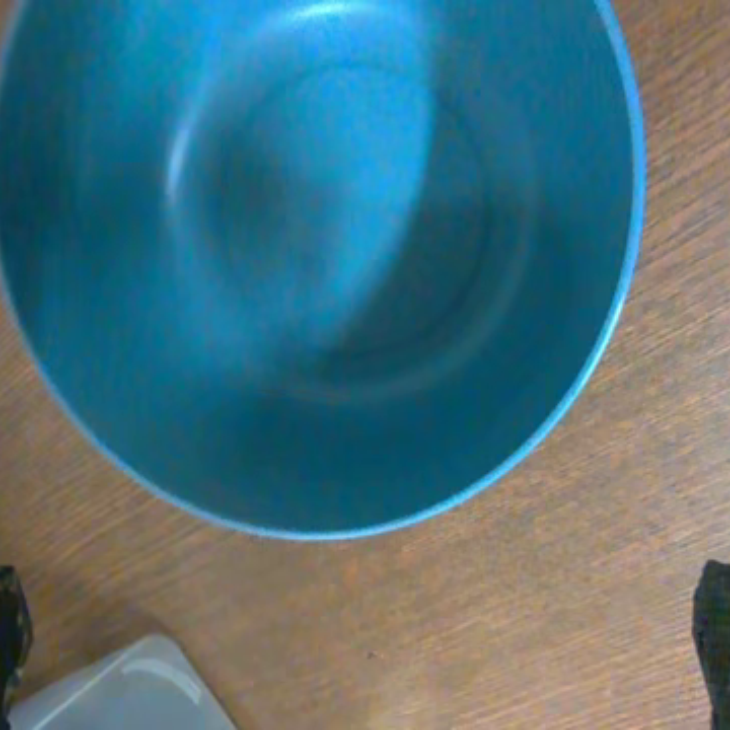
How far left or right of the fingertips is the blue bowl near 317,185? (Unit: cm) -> 1.0 centimeters to the left.
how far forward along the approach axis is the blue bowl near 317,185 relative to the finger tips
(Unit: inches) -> Approximately 6.0 inches.
